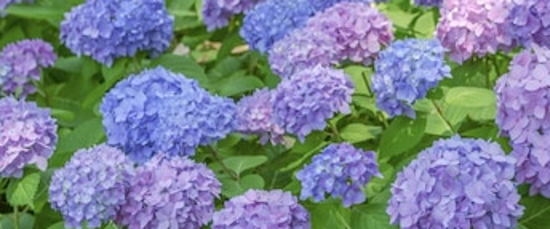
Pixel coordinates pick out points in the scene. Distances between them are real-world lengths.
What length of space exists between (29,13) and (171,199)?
1558mm

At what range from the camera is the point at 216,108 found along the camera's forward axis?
2.70 meters

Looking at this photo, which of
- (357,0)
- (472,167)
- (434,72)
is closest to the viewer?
(472,167)

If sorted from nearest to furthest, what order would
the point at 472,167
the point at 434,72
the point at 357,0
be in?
1. the point at 472,167
2. the point at 434,72
3. the point at 357,0

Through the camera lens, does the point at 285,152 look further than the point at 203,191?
Yes

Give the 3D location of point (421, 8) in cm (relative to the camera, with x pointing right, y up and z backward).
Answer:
(42, 30, -361)

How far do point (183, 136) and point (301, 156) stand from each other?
34 cm

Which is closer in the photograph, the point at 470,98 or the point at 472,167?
the point at 472,167

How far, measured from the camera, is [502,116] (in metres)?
2.32

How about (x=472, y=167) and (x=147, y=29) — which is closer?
(x=472, y=167)

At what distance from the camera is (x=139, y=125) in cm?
269

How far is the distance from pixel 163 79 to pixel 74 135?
0.45m

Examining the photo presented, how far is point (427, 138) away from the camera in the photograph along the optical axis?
2.77 metres

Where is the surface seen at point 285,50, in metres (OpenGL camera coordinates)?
(0.02, 0.15, -2.90)

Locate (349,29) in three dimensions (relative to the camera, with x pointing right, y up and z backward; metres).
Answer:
(0.17, 0.20, -2.91)

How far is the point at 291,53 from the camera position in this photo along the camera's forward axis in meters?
2.86

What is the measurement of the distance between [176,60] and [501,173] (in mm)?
1426

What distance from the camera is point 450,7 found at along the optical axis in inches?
111

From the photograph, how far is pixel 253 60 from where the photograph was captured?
350 centimetres

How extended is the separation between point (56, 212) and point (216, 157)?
0.42 meters

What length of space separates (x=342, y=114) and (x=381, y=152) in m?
0.16

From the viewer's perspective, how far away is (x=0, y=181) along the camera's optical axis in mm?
2888

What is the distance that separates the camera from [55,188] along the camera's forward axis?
2.52 metres
